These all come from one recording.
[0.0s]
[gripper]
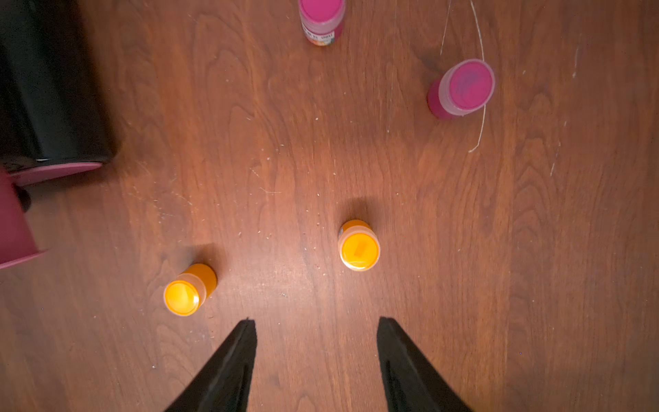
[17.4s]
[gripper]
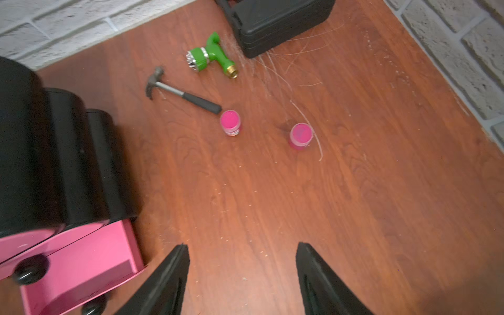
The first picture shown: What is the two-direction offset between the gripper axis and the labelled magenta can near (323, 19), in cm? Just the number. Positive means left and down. (0.1, -12.4)
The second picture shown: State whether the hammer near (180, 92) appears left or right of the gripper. left
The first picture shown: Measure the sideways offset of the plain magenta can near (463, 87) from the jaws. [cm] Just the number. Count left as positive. -9.9
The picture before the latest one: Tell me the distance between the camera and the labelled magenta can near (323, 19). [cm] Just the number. 16.4
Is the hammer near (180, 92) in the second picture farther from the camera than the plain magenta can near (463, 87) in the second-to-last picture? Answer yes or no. Yes
